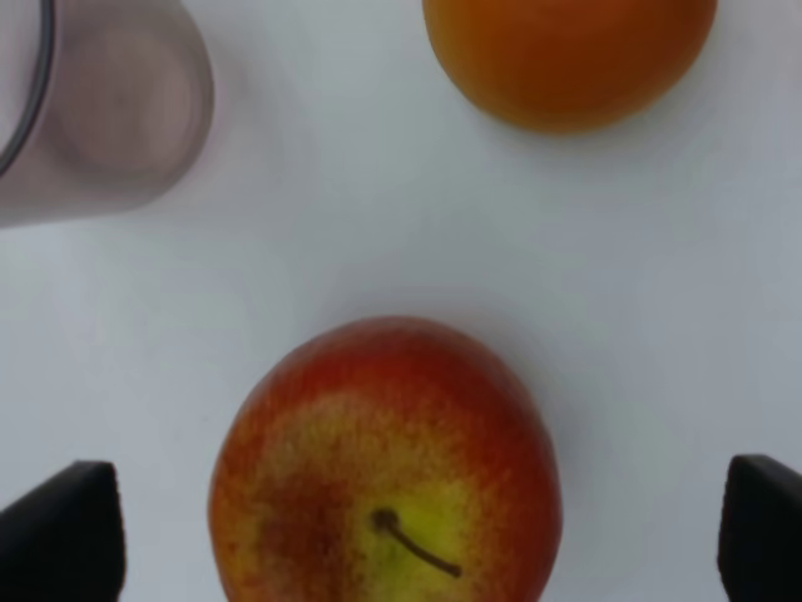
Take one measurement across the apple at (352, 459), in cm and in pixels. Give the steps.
Real size ≈ 6.9 cm
Edge pixels: (218, 459), (554, 459)
Apparent size = 554 - 218 = 336 px
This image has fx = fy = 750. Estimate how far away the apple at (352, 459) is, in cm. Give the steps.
Depth = focal length · real size / apparent size = 750 · 6.9 / 336 = 15.4 cm
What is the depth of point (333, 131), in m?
0.20
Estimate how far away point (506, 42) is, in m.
0.16
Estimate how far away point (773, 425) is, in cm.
20.9
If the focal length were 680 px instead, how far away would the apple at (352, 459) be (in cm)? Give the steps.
Depth = focal length · real size / apparent size = 680 · 6.9 / 336 = 14.0 cm
